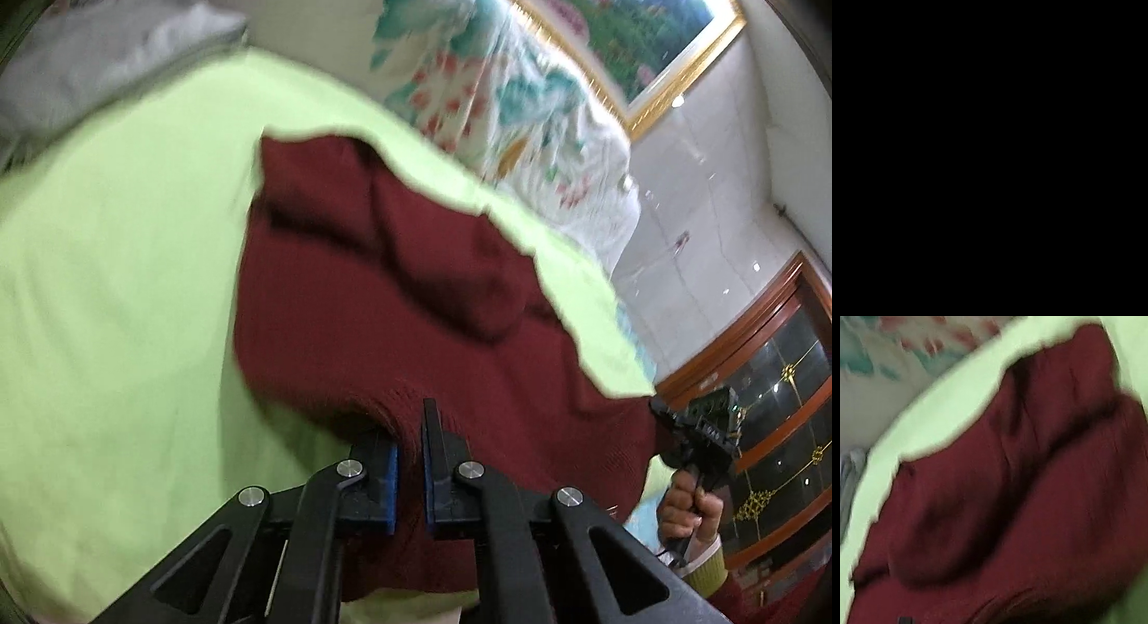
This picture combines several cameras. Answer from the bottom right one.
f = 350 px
the surface at x=1007, y=410 camera depth (centimeters) = 37.6
the surface at x=1084, y=415 camera depth (centimeters) = 27.0
the surface at x=988, y=504 camera depth (centimeters) = 30.4
the surface at x=934, y=584 camera depth (centimeters) = 32.6
the surface at x=855, y=535 camera depth (centimeters) = 66.8
the surface at x=1036, y=469 camera depth (centimeters) = 30.5
the surface at x=1036, y=444 depth (from camera) (centimeters) = 31.4
